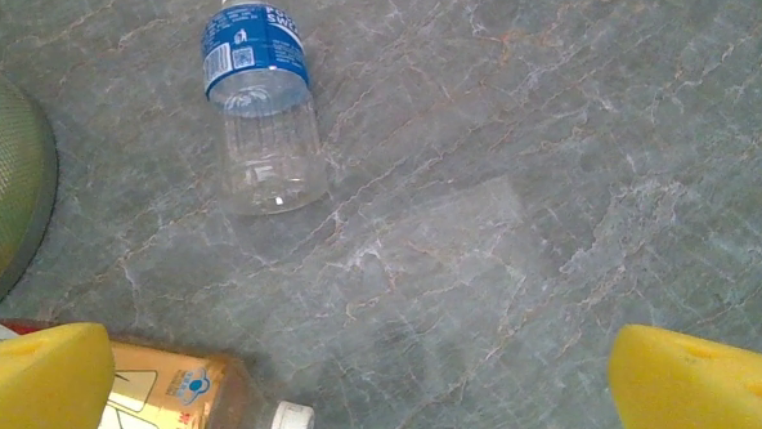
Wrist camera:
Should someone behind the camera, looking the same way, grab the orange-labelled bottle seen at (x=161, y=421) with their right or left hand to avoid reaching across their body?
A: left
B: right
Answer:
A: left
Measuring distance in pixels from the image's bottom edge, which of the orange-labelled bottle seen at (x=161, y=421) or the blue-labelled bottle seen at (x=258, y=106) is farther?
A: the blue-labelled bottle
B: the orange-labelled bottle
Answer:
A: the blue-labelled bottle
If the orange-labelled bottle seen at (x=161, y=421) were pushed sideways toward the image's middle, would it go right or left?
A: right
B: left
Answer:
A: right
